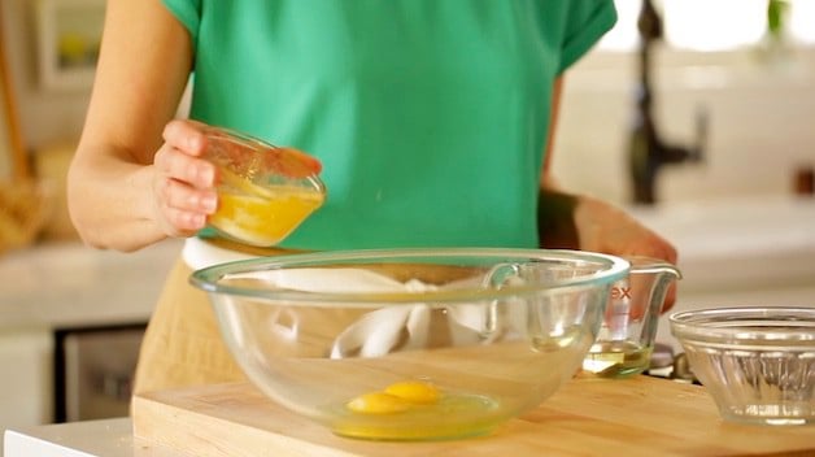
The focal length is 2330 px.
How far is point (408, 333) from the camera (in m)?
1.365
